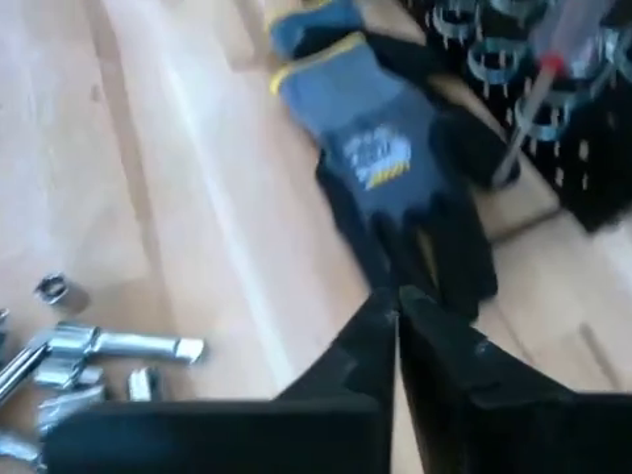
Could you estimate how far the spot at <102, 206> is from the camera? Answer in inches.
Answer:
About 10.4 inches from the camera.
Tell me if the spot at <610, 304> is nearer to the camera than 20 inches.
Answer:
yep
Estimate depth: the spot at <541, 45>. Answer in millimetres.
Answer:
I'd estimate 160 millimetres.
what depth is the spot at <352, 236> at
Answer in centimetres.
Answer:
25.0 centimetres, roughly.
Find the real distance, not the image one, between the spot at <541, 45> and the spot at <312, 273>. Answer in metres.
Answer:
roughly 0.159 metres
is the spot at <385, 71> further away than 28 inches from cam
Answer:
nope
